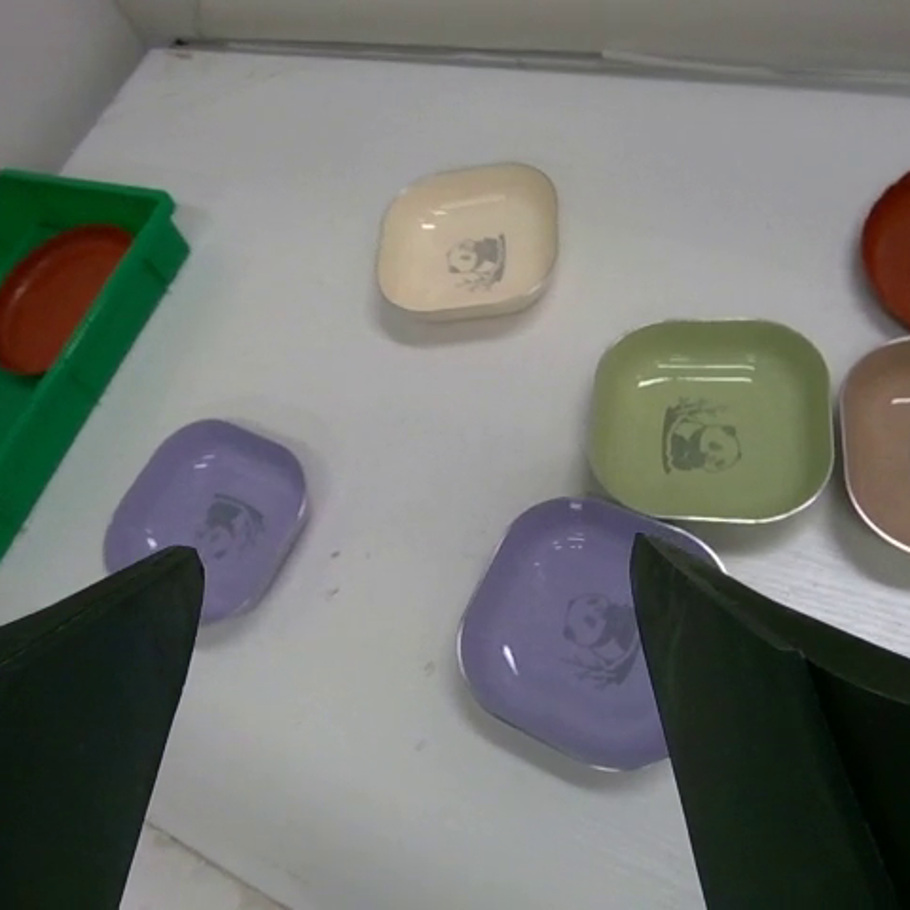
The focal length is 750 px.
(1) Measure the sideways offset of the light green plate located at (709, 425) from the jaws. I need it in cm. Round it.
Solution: 18 cm to the right
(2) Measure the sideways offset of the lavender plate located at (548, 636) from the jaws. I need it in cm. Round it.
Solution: 7 cm to the right
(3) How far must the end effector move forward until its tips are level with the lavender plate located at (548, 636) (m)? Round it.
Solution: 0.13 m
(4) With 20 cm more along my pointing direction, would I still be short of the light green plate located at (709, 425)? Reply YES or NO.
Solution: YES
